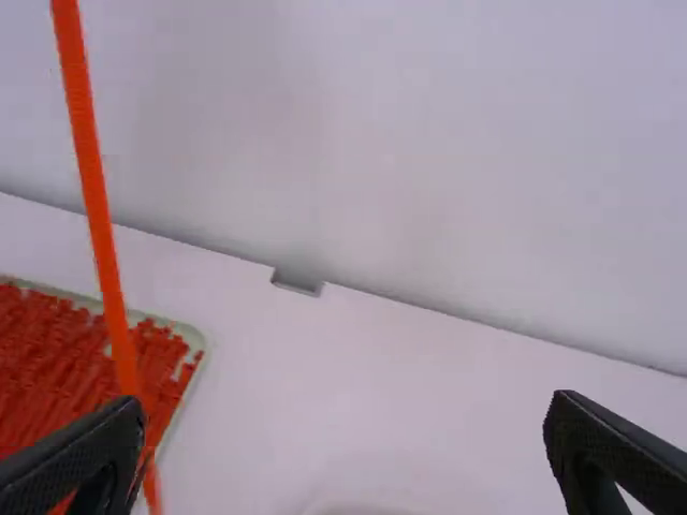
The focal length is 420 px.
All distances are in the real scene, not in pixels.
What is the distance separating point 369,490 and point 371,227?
0.919ft

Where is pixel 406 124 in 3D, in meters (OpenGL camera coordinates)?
(0.062, 0.139, -0.424)

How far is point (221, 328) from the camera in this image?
45.7 centimetres

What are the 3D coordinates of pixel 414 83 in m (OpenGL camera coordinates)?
(0.067, 0.171, -0.399)

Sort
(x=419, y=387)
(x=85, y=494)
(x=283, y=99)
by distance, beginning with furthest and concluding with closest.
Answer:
(x=419, y=387) → (x=283, y=99) → (x=85, y=494)

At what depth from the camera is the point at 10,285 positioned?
1.401 ft

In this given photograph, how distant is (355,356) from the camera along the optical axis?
18.47 inches

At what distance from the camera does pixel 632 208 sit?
0.44 meters

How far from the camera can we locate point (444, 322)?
537 mm

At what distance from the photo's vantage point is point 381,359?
0.47 m

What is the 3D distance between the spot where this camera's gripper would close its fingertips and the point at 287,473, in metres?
0.31

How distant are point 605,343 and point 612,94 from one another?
13.36 inches

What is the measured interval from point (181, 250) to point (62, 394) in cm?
21.9

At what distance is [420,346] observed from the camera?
0.50 metres

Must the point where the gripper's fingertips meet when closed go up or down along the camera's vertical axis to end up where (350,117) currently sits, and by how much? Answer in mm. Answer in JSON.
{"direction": "up", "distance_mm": 182}

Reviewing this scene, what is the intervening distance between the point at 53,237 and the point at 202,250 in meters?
0.17

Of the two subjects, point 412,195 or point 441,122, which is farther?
point 412,195

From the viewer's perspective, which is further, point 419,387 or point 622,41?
point 419,387

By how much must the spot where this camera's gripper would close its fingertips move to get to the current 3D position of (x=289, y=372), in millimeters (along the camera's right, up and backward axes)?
(-58, -80, -341)

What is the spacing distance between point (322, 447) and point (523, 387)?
9.85 inches

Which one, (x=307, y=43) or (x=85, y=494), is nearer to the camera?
(x=85, y=494)

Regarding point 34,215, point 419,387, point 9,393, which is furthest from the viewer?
point 34,215

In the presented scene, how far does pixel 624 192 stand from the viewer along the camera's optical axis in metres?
0.43

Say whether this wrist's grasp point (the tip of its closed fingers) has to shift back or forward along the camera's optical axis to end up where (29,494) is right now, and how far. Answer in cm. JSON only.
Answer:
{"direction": "back", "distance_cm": 3.2}

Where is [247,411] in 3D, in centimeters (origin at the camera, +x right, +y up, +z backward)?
(-9.2, -14.0, -39.5)

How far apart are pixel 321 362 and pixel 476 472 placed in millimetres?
185

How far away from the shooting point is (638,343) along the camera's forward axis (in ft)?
1.83
